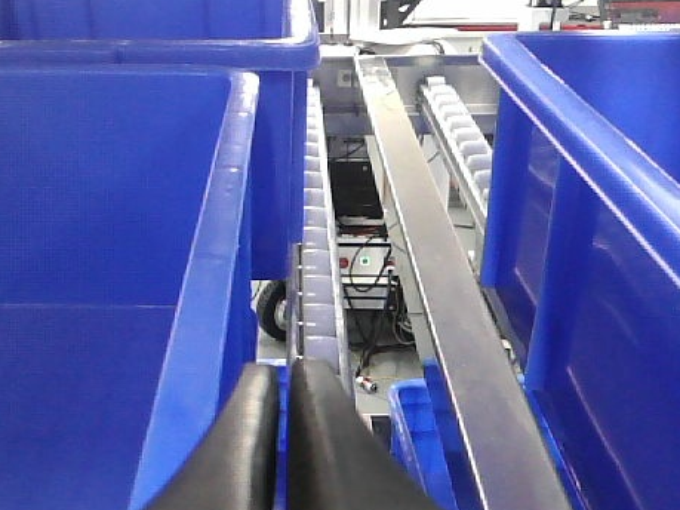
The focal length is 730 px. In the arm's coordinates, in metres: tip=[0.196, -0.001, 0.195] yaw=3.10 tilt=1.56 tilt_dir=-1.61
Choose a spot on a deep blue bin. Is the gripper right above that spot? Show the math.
Deep blue bin: at (618, 326)
Spot straight below the gripper: below the picture
Gap right in the picture: about 0.144 m
Gap up in the picture: about 0.173 m
Picture right, in the arm's axes = (cos(yaw), sin(yaw)) = (cos(3.10), sin(3.10)) = (-0.999, 0.042)
Picture up, in the arm's axes = (-sin(yaw), cos(yaw)) = (-0.042, -0.999)
Move = gap right * picture right + gap up * picture up = 0.144 * (-0.999, 0.042) + 0.173 * (-0.042, -0.999) = (-0.151, -0.167) m
New position = tip + move = (0.196, -0.001) + (-0.151, -0.167) = (0.045, -0.168) m
Length of the move = sqrt((-0.151)^2 + (-0.167)^2) = 0.225 m
Lined up (within 0.02 m)? 0.225 >= 0.02, so no
